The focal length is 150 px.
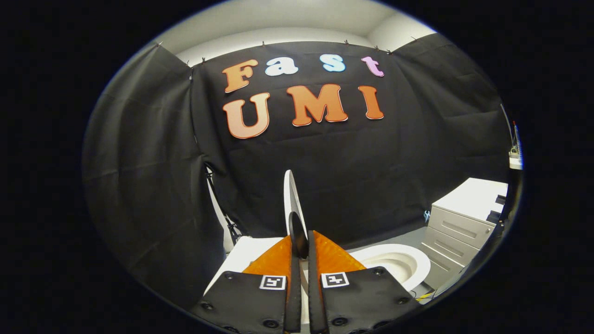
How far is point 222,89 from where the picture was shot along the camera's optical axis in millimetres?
901

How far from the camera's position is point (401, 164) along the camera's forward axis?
102.0 centimetres

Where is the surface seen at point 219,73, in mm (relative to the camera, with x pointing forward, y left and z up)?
(867, 701, 978)

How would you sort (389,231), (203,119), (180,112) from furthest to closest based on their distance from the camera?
1. (389,231)
2. (203,119)
3. (180,112)

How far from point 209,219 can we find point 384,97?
1775 mm

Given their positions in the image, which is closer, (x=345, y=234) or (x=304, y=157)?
(x=304, y=157)

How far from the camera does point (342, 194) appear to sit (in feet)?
3.474

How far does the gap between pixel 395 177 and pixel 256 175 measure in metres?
1.062

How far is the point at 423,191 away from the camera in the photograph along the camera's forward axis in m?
1.050

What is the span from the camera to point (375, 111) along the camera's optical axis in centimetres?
95.6

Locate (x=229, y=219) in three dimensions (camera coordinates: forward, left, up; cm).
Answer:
(126.8, 69.1, -50.6)

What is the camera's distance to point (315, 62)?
2.943 ft

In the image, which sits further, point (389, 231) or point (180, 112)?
point (389, 231)

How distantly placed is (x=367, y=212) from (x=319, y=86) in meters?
1.161

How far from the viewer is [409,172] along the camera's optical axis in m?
1.032

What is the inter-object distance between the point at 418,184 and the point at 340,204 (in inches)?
29.60

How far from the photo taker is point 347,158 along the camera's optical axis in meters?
1.003

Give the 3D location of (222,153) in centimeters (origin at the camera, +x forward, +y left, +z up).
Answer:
(107.2, 62.1, 17.9)

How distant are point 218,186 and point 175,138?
0.581 metres

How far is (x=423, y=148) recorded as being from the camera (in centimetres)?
98.8

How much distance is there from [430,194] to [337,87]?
135.4 cm

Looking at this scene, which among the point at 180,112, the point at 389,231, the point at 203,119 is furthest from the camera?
the point at 389,231
